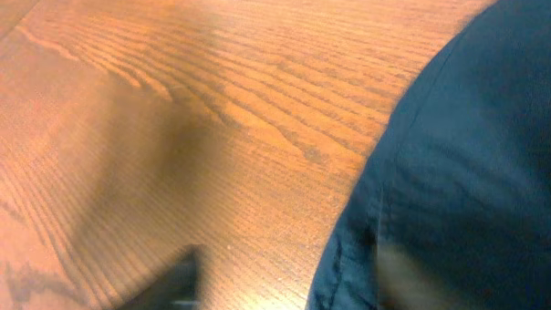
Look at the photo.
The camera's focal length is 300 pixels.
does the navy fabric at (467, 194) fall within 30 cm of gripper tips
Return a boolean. True
